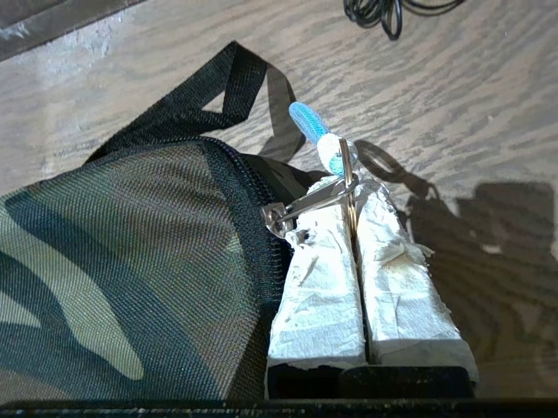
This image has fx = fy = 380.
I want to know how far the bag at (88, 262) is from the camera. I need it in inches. around 6.9 inches
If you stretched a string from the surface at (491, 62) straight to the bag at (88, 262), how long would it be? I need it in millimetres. around 306 millimetres
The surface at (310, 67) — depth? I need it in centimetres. around 31.6 centimetres
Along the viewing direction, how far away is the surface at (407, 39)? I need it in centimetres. around 29.5 centimetres
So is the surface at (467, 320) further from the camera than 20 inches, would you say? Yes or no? no
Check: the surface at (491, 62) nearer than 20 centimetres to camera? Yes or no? no
